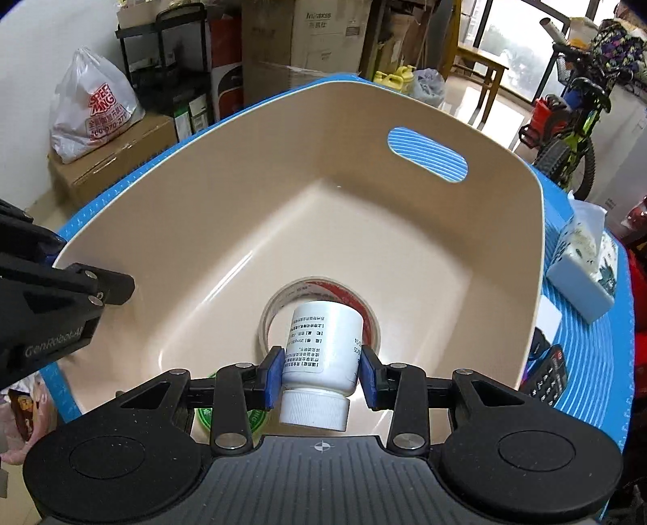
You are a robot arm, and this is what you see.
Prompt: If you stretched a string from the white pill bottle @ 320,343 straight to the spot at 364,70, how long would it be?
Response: 127.8 cm

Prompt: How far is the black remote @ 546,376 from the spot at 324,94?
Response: 30.0 cm

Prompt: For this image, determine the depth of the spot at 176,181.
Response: 15.5 cm

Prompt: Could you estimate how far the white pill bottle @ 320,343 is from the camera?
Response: 12.3 cm

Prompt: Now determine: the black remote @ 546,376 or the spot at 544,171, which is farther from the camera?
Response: The spot at 544,171

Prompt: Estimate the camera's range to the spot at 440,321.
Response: 23.5 cm

